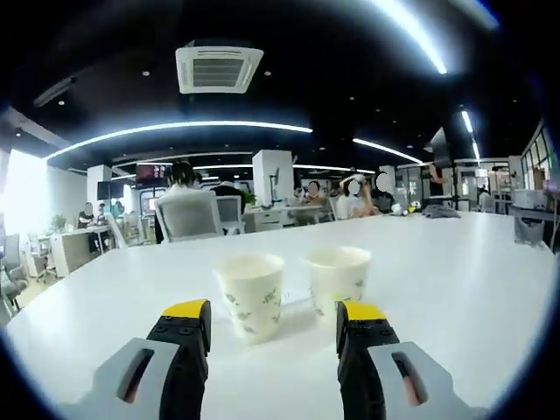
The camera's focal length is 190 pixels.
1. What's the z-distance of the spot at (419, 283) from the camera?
Its depth is about 9.2 in.
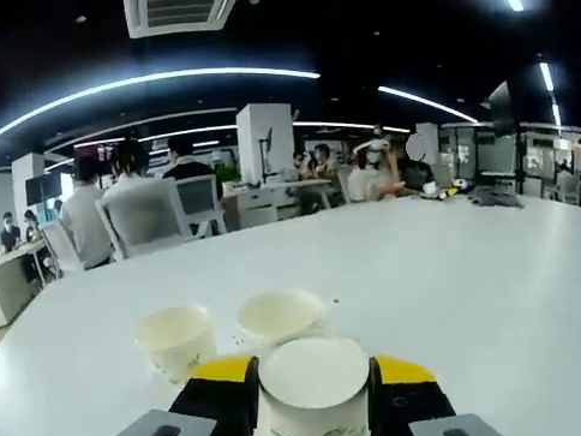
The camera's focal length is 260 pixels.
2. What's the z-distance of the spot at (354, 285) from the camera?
Its depth is about 15.6 in.
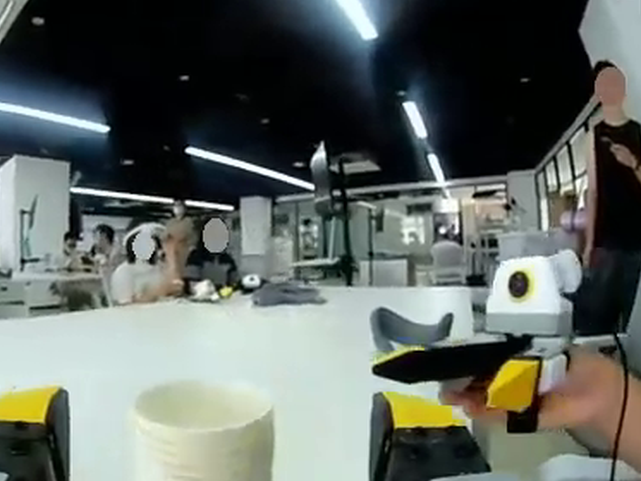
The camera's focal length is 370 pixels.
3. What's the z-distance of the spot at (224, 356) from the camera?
Its depth is about 26.8 in.
